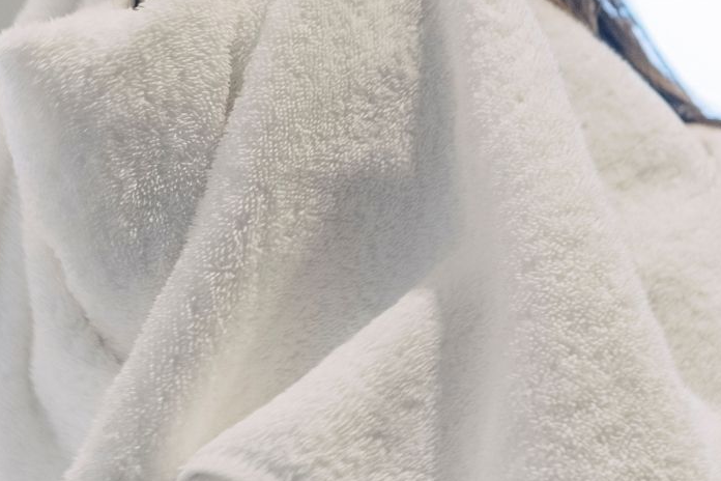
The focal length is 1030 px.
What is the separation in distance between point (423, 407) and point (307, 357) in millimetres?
43

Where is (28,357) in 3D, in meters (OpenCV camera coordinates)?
(-0.10, 0.04, 0.33)

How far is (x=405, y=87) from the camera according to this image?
30 cm

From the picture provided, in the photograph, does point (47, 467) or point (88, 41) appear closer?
point (88, 41)

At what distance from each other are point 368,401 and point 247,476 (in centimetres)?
4

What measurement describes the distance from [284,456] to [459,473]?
0.05 m

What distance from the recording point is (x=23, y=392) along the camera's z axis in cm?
33

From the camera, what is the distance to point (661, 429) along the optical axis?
248mm

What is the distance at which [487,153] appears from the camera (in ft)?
0.90

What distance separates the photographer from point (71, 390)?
311 millimetres

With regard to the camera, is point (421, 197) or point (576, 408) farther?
point (421, 197)

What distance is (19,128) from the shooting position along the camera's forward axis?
28 centimetres

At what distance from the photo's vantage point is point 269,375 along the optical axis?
30 cm

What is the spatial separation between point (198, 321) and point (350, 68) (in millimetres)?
83

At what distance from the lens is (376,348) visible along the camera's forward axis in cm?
27

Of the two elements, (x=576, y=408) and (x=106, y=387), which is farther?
(x=106, y=387)

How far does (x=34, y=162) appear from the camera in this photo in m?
0.28

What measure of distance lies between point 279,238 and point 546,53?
9cm

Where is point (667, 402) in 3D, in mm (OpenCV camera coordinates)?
(76, 40, 251)

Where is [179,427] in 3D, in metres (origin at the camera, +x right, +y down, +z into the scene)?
(-0.05, 0.05, 0.28)

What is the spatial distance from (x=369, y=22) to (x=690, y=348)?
0.14 meters
